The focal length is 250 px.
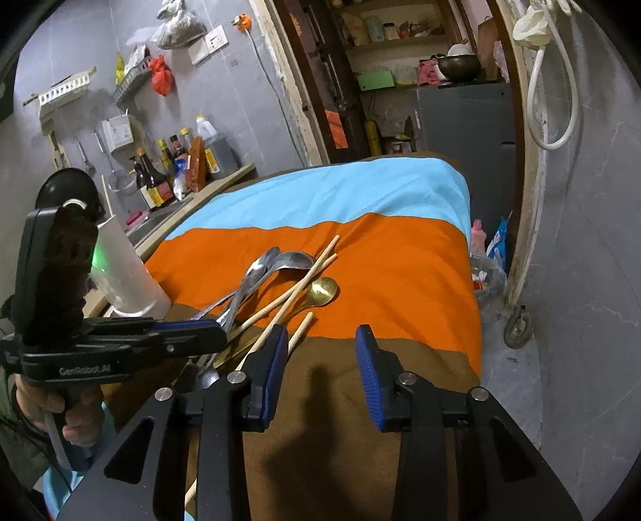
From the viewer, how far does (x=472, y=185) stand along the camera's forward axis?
0.907 m

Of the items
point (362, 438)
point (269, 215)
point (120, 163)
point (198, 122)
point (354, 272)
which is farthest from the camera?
point (120, 163)

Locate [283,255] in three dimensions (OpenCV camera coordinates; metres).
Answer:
(-0.034, -0.012, 0.238)

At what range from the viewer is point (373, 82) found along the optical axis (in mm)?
1352

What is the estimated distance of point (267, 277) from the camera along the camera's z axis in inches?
9.20

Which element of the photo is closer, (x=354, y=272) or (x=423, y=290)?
(x=423, y=290)

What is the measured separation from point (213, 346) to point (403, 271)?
0.157 meters

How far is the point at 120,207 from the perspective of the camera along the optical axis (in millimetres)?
788

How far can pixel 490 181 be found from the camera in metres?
0.856

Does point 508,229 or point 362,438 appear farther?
point 508,229

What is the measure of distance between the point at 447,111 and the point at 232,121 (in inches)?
32.59

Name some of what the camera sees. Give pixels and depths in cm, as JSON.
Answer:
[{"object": "chopstick", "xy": [299, 333], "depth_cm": 17.3}]

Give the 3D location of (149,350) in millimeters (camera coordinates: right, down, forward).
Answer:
(-95, 46, 110)

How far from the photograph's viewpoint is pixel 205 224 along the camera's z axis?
0.401 meters

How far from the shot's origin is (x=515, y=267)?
73.8cm

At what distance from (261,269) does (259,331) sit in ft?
0.248

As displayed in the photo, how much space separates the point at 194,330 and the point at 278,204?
26.5 centimetres

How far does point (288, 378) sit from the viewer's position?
0.483 ft
